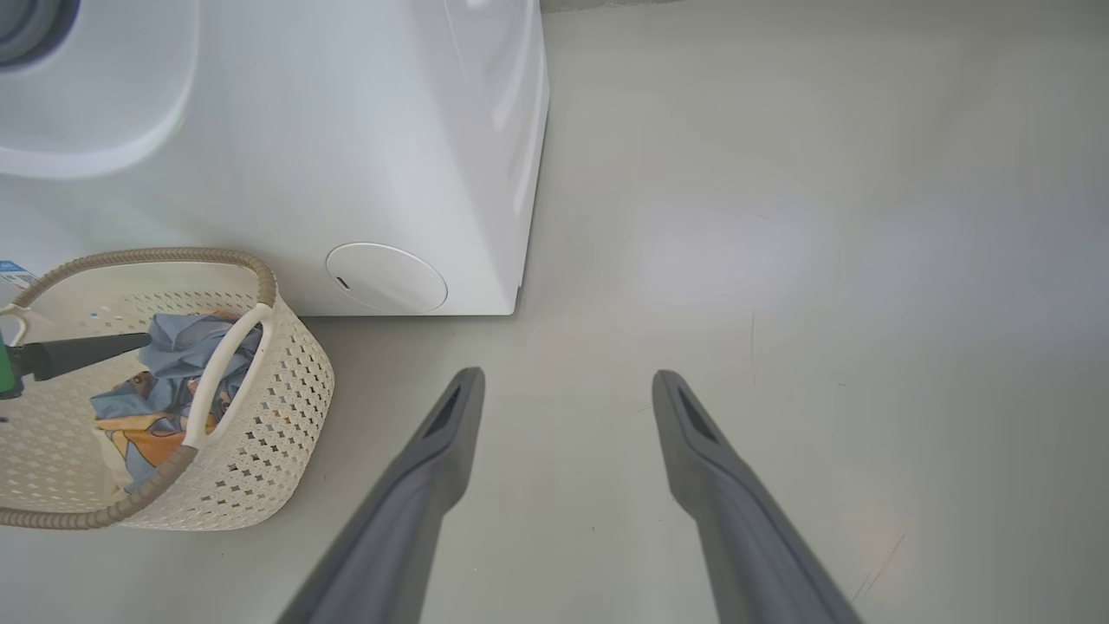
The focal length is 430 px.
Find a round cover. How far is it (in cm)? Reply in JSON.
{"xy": [385, 277], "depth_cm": 36.9}
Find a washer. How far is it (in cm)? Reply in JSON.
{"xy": [390, 130], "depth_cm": 24.3}
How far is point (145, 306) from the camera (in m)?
0.401
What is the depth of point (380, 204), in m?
0.295
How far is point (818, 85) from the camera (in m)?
0.593
